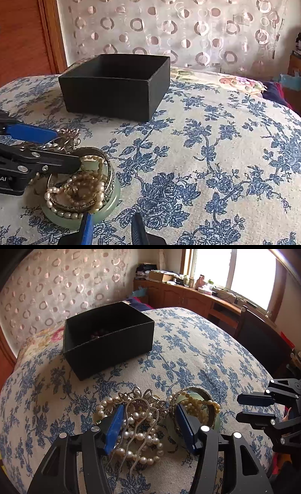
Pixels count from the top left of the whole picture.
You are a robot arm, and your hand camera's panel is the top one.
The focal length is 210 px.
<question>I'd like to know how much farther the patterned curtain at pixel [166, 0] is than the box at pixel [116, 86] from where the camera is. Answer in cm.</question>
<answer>roughly 155.4 centimeters</answer>
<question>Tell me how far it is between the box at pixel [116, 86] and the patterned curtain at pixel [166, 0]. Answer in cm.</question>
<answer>roughly 197.3 centimeters</answer>
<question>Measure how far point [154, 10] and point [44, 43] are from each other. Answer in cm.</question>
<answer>roughly 115.9 centimeters</answer>
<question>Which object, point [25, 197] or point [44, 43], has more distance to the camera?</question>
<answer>point [44, 43]</answer>
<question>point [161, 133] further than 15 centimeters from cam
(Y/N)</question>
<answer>Y</answer>
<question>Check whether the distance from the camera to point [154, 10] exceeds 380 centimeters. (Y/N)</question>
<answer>N</answer>
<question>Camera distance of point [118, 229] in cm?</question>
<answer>roughly 13.6 centimeters</answer>
